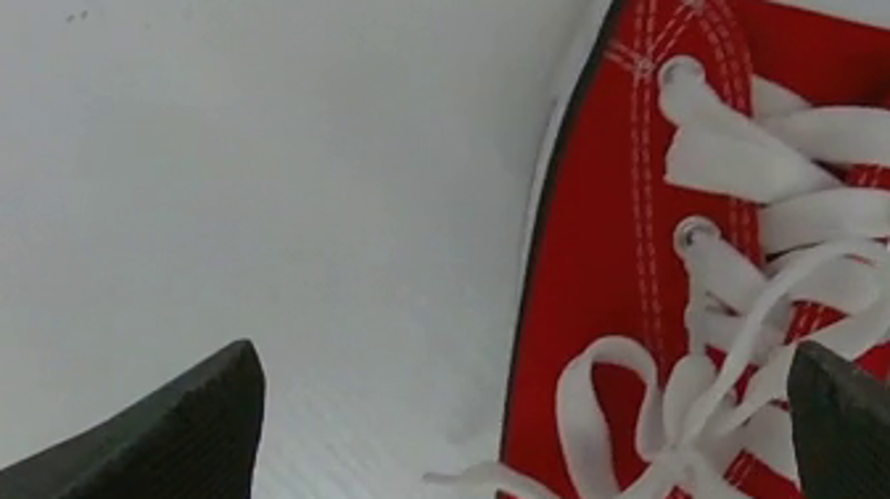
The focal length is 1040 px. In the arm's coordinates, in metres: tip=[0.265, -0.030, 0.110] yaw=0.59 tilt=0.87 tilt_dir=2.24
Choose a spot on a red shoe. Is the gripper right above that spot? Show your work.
Red shoe: at (796, 17)
Going straight down, the gripper lands at: (551, 325)
Error right in the image ≈ 0.050 m
Error up in the image ≈ 0.063 m
Image right, in the arm's axes = (cos(yaw), sin(yaw)) = (cos(0.59), sin(0.59)) = (0.831, 0.556)
Image up, in the arm's axes = (-sin(yaw), cos(yaw)) = (-0.556, 0.831)
Move = error right × image right + error up × image up = 0.050 × (0.831, 0.556) + 0.063 × (-0.556, 0.831) = (0.007, 0.080) m
Target = tip + move = (0.265, -0.030) + (0.007, 0.080) = (0.272, 0.050) m
Length of the move = √(0.007² + 0.080²) = 0.080 m
Lined up (within 0.02 m)? 0.080 ≥ 0.02, so no
